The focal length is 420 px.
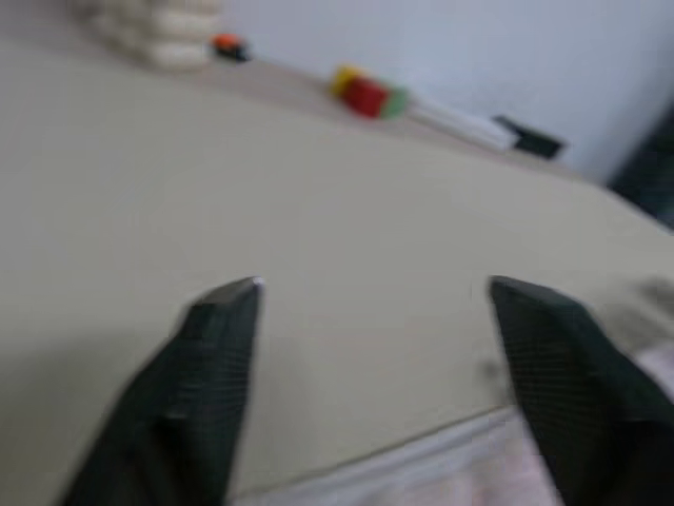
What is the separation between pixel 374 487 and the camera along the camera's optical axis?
5.19 inches

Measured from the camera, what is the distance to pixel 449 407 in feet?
0.57

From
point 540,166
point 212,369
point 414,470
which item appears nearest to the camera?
point 212,369

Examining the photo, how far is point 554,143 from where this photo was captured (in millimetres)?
797

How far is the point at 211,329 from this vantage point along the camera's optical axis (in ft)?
0.24

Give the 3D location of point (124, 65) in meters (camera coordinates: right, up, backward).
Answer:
(-0.181, 0.161, -0.352)

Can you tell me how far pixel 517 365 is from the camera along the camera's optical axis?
0.09 metres

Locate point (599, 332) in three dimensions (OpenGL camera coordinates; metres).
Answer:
(0.045, -0.013, -0.071)

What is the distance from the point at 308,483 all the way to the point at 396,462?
3.5 cm

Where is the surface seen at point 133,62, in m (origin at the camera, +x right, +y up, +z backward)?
(-0.180, 0.170, -0.365)

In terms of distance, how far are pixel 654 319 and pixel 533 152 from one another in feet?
1.71

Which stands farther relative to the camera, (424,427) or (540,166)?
(540,166)

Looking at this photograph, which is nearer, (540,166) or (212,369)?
(212,369)

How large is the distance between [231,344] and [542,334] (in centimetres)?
5.8

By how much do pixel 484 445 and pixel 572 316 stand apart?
113 mm

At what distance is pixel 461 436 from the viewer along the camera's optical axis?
16.3 cm

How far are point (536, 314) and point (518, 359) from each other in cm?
1.3

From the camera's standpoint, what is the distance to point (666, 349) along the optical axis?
0.31 meters

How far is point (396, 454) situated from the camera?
0.14 meters

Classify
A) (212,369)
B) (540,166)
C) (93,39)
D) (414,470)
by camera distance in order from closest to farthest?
(212,369) < (414,470) < (93,39) < (540,166)

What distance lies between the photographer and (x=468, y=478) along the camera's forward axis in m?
0.15

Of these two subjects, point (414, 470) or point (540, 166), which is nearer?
point (414, 470)
